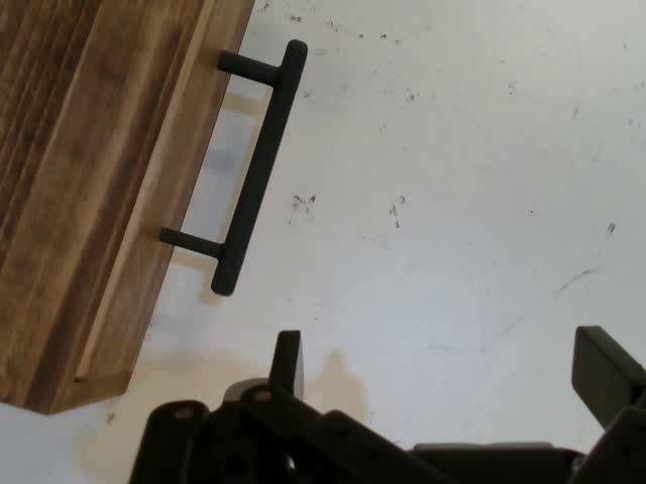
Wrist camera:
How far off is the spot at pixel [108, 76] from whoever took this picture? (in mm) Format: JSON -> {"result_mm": 334}
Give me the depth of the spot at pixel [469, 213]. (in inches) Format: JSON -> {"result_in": 18.7}
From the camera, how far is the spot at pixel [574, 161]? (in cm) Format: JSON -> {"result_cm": 48.7}
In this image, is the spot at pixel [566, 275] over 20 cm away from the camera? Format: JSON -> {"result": true}
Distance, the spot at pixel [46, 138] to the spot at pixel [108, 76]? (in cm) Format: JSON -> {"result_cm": 4.7}
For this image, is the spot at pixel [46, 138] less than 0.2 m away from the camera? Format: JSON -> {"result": false}
